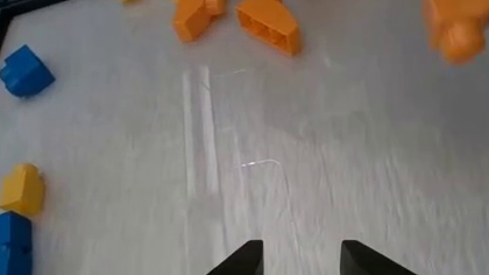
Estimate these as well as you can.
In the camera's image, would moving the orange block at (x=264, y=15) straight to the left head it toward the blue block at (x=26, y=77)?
Yes
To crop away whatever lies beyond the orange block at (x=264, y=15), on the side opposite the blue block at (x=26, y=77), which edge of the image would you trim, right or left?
Right
